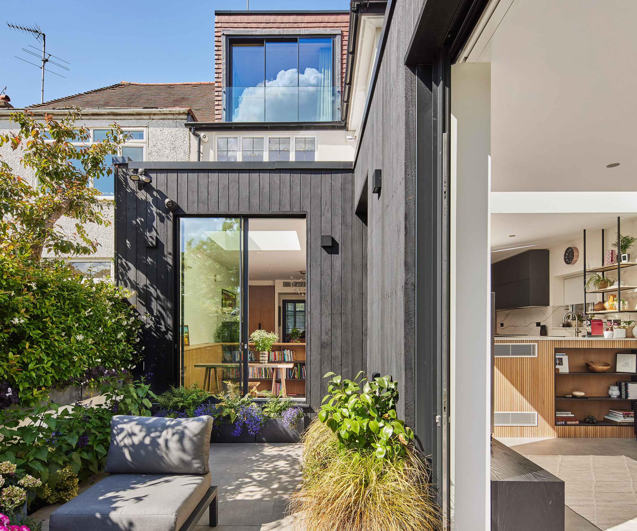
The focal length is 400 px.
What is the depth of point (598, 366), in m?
4.836
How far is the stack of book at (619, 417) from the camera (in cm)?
478.5
